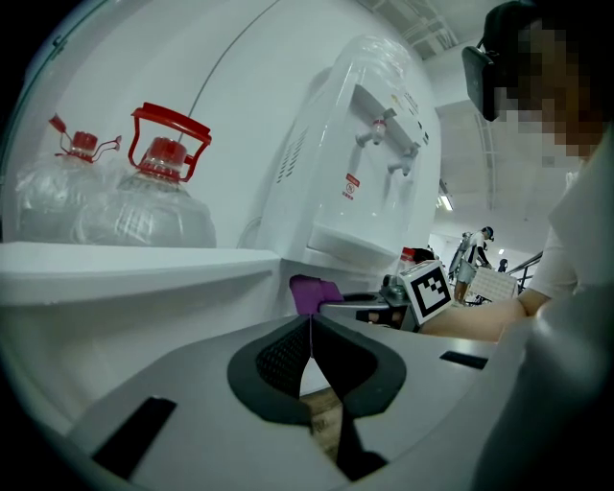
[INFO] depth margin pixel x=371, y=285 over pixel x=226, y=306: 19.7 cm
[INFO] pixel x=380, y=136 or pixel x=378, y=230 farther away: pixel x=378, y=230
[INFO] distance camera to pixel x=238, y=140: 33.4 cm
